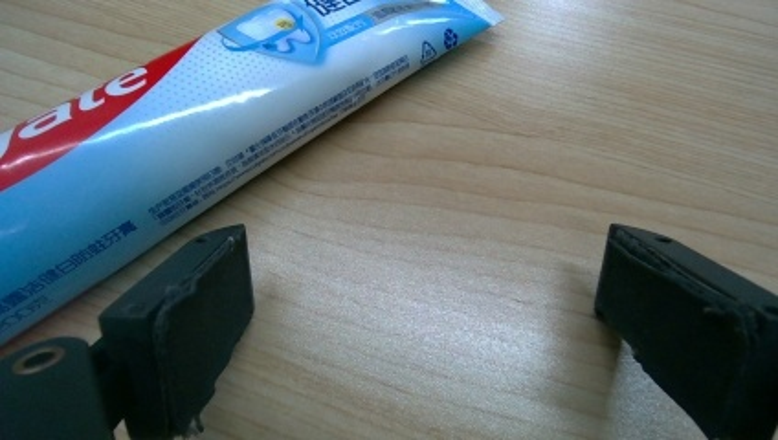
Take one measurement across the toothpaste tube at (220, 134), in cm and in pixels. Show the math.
Real span ≈ 3.7 cm
Endpoints: (168, 54), (249, 178)
Apparent span = sqrt((249 - 168)^2 + (178 - 54)^2) = 148 px
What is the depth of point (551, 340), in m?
0.099
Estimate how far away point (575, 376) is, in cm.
9.5
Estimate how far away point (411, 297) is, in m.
0.104
